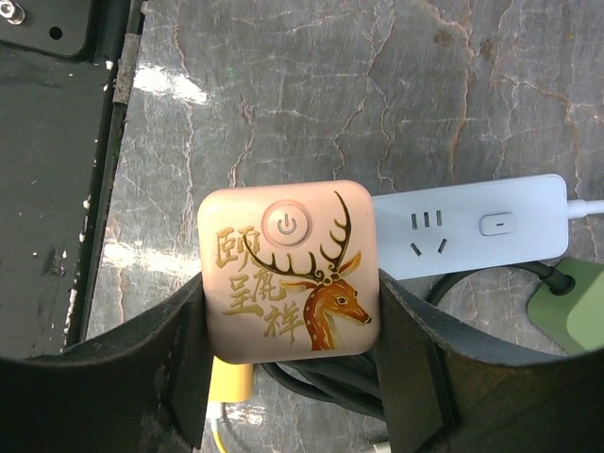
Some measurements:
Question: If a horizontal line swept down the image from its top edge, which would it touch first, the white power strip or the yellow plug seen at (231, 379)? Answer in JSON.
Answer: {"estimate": "the white power strip"}

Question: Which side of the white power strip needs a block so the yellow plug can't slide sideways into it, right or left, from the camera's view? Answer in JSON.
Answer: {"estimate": "left"}

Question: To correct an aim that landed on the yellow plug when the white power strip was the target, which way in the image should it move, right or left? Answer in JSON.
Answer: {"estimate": "right"}

